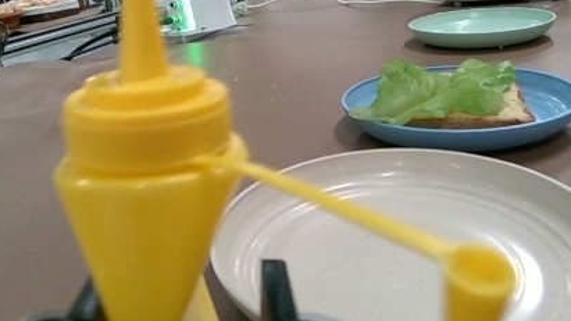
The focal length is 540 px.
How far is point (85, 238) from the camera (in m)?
0.109
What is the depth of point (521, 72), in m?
0.520
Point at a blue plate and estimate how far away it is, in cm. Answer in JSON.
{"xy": [555, 97], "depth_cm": 47.0}
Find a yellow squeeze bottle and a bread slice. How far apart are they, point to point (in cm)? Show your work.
Yellow squeeze bottle: pixel (145, 209), depth: about 10.2 cm
Bread slice: pixel (514, 111), depth: about 42.9 cm
Difference in the image plane: about 24.4 cm
Depth difference = 42.9 - 10.2 = 32.7 cm
Distance = sqrt(difference in the image plane^2 + depth difference^2) = sqrt(24.4^2 + 32.7^2) = 40.8 cm
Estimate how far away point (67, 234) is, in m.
0.370
